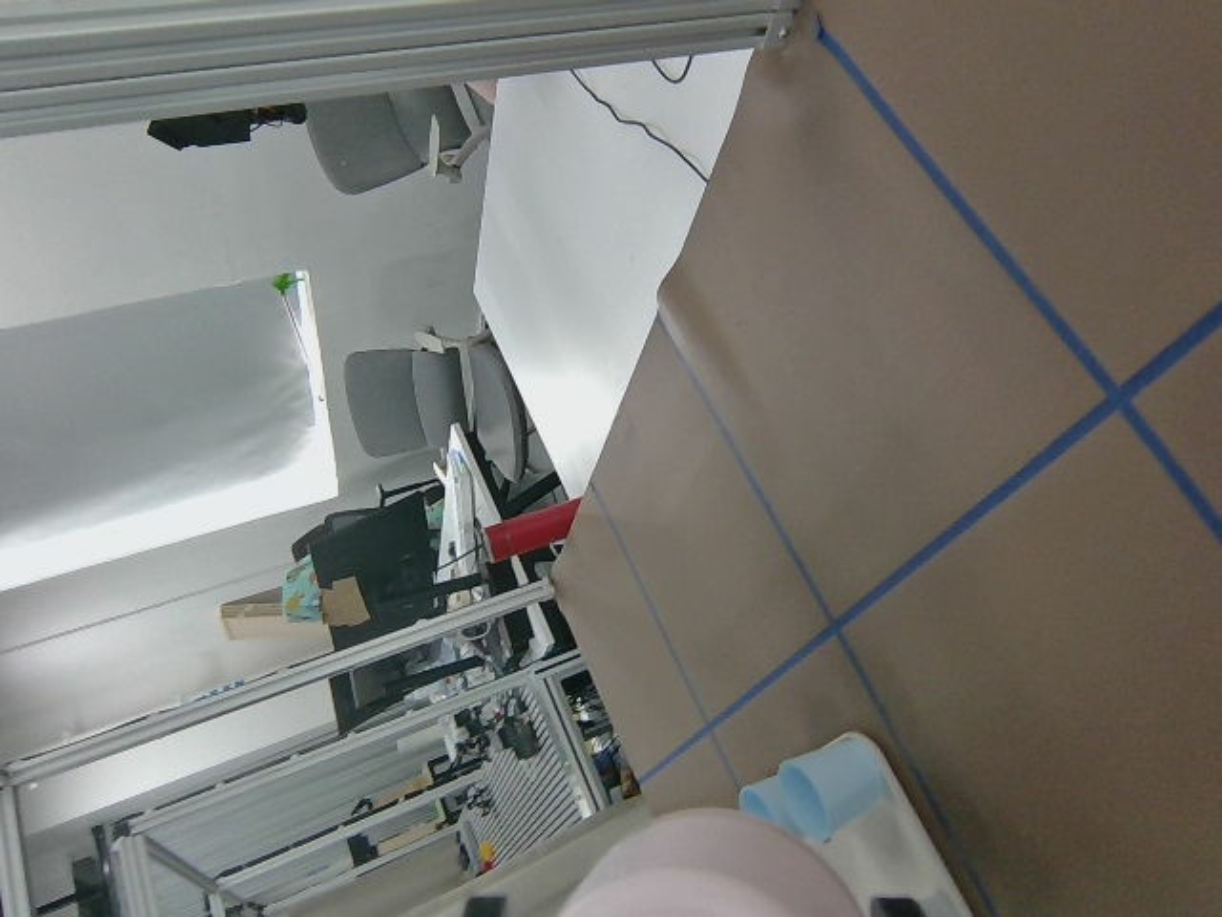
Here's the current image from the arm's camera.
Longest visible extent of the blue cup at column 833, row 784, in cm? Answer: Around 10.1 cm.
